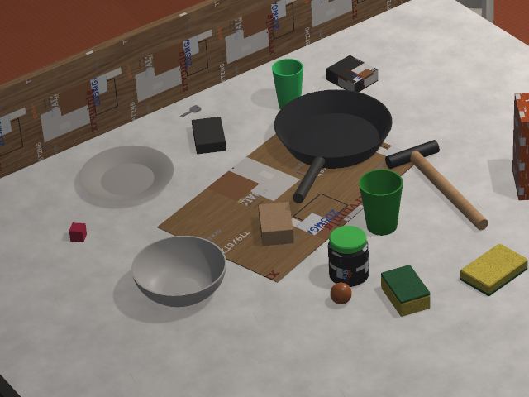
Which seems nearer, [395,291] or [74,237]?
[395,291]

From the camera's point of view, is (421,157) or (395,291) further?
(421,157)

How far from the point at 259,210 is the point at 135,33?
565mm

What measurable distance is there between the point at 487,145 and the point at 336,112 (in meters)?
0.327

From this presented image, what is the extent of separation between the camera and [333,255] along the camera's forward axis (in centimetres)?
353.0

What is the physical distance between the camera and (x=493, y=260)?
356.5 cm

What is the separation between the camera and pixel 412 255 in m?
3.631

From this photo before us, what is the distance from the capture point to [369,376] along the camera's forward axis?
11.056 ft

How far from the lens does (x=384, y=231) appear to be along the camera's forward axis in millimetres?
3677

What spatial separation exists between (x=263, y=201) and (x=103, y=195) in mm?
316

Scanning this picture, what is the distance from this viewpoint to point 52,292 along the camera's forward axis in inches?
141.83

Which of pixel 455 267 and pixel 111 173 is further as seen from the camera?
pixel 111 173

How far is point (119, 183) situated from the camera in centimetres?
385.8

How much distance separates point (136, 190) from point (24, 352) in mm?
500

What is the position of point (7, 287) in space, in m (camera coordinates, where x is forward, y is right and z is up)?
(3.621, -0.482, -0.167)

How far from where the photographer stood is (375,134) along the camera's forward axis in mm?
3939

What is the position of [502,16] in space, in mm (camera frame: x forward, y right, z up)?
(5827, 718, 550)

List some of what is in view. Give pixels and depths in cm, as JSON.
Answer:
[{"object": "box", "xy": [208, 135], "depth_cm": 393.8}, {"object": "cup", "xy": [381, 200], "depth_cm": 361.9}]
